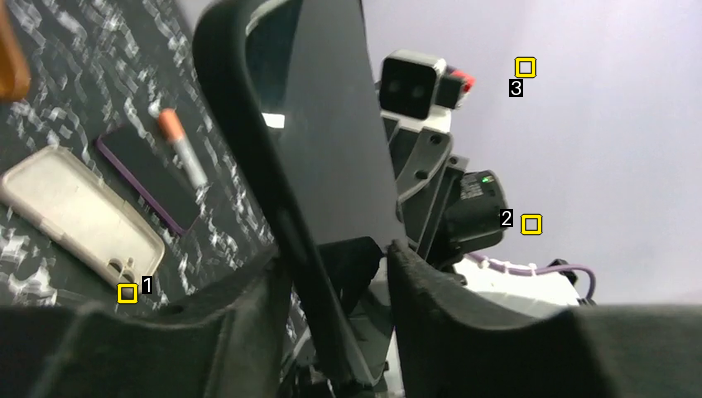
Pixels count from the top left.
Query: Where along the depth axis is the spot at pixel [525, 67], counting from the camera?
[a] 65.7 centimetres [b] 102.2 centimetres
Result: a
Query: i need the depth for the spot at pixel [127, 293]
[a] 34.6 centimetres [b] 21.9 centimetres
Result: a
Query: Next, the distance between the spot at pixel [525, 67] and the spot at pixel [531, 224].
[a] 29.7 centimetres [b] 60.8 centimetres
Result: a
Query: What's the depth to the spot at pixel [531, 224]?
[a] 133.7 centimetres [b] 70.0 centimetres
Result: b
